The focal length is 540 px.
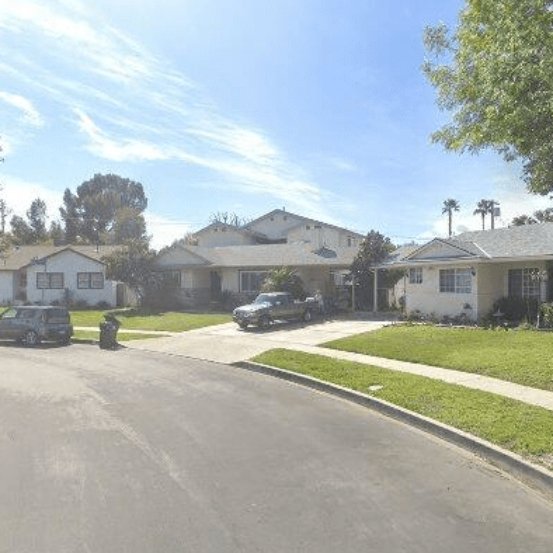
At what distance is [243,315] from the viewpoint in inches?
981

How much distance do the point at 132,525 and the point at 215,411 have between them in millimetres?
4738

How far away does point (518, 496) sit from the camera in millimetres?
5819

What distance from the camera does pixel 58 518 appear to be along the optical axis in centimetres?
521

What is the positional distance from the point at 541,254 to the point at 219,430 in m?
17.7

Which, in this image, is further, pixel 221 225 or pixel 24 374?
pixel 221 225

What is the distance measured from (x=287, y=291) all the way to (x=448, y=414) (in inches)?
853

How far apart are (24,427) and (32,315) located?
14350mm

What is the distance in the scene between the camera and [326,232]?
49.5 metres

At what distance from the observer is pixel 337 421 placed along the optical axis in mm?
9148

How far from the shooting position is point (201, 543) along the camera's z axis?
467cm

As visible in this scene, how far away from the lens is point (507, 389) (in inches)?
425

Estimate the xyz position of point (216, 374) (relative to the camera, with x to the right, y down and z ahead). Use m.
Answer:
(-1.56, 2.59, 14.29)

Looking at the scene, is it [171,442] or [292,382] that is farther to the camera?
[292,382]

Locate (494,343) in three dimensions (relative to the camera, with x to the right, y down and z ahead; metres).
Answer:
(6.80, 2.09, 16.54)

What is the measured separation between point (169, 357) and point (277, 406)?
27.8ft

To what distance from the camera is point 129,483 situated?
6.16 metres

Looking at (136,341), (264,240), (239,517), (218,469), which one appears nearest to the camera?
(239,517)

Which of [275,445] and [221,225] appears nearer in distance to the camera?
[275,445]

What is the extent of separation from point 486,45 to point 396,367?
9.07m

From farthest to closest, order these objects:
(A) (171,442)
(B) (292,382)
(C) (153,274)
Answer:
1. (C) (153,274)
2. (B) (292,382)
3. (A) (171,442)

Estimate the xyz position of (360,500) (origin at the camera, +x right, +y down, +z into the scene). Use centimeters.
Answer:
(89, 238, 566)

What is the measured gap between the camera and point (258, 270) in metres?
35.6
